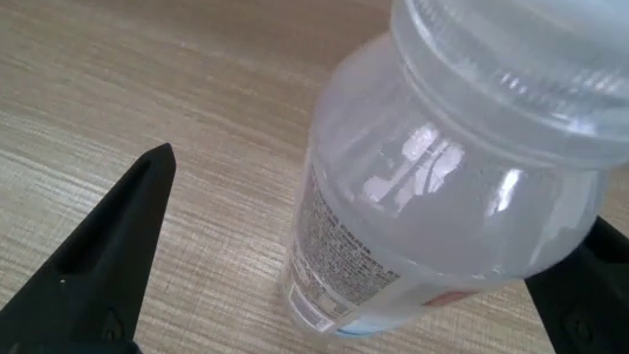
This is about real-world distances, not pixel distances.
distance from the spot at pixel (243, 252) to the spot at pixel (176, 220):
4.1 cm
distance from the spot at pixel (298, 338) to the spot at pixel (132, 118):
16.2 cm
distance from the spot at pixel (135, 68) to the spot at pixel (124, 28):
3.8 cm
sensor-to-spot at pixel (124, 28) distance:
26.1 cm
